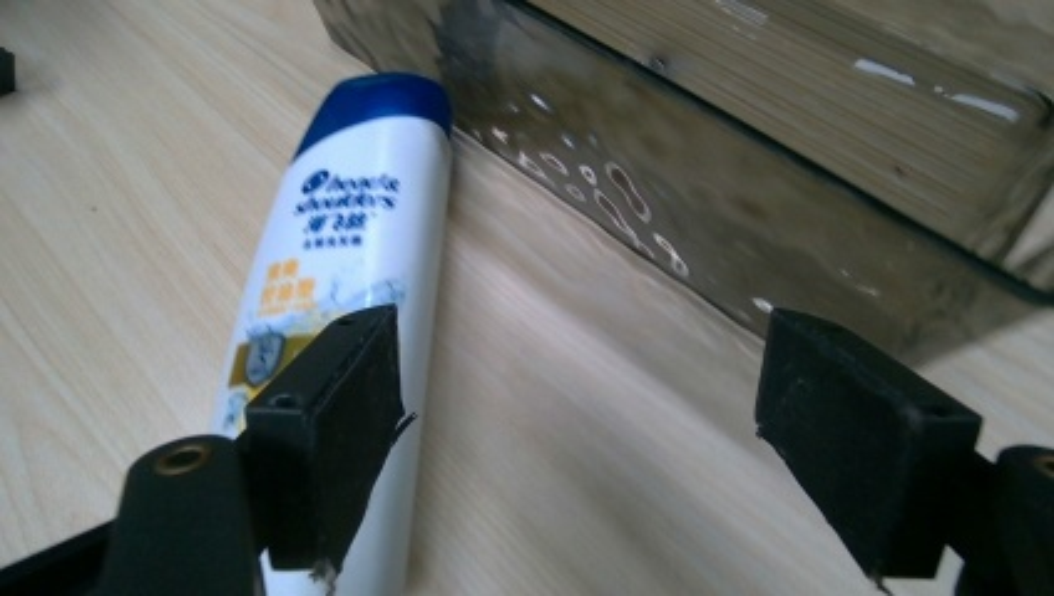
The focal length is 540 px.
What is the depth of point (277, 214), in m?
0.17
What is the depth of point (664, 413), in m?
0.17
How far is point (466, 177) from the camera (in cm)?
20.8
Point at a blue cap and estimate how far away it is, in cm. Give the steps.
Pixel: (366, 98)
Opposite edges: (314, 119), (449, 99)
Span in the image = √((449 - 314)² + (119 - 99)²) = 136 px
True span ≈ 4.7 cm
Depth = focal length × true span / span in the image = 540 × 4.7 / 136 = 18.7 cm
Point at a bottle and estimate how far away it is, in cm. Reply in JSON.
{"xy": [349, 249], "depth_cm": 15.6}
